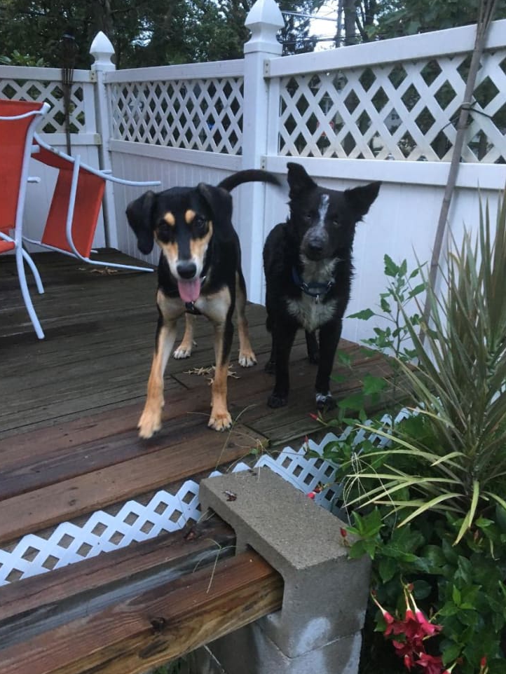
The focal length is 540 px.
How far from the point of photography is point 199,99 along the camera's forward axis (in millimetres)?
4402

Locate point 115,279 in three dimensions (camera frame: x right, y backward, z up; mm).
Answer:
(-1194, -4673, 498)

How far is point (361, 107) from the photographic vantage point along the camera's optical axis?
3171 mm

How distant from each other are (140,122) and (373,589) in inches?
189

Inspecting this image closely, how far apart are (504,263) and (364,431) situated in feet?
3.40

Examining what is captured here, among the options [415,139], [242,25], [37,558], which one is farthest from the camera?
[242,25]

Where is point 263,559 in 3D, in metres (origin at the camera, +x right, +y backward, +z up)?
(0.03, -1.56, -0.65)

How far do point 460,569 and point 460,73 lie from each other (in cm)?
239

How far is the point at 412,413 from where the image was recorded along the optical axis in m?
2.19

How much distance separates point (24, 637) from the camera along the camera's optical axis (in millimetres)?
1339

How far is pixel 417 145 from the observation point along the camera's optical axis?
2890 millimetres

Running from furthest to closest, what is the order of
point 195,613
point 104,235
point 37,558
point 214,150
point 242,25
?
point 242,25 → point 104,235 → point 214,150 → point 37,558 → point 195,613

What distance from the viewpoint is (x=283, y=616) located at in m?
1.51

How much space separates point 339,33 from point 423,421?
15015 mm

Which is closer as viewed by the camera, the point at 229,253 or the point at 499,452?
the point at 499,452

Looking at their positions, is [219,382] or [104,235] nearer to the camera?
[219,382]

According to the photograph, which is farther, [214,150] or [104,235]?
[104,235]

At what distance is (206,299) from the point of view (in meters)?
2.23

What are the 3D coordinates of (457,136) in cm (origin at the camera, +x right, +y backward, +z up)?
(101, -263, 99)

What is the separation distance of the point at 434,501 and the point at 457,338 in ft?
1.58

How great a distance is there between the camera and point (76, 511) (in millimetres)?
1716

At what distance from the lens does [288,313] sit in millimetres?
2396

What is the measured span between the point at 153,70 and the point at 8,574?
4.49m
